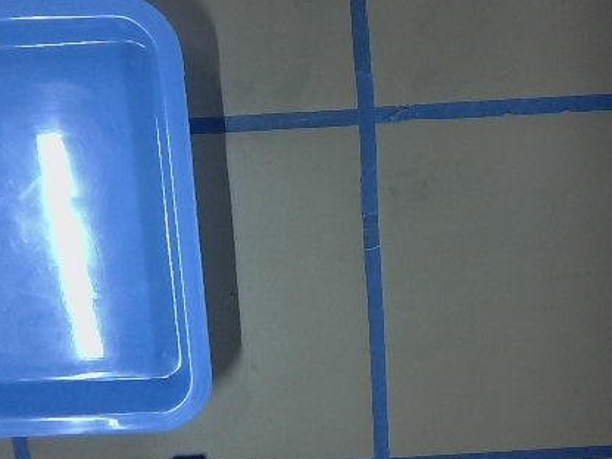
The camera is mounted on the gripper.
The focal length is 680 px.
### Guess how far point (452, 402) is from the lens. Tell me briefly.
Seen from the camera, point (452, 402) lies at a depth of 460 millimeters.

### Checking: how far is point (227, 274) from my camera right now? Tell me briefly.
Seen from the camera, point (227, 274) lies at a depth of 448 millimeters.

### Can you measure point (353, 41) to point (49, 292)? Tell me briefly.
A string stretched from point (353, 41) to point (49, 292) would measure 251 millimeters.

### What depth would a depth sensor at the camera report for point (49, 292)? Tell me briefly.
Point (49, 292) sits 457 millimeters from the camera.

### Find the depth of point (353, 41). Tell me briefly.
The range from the camera to point (353, 41) is 409 millimeters.

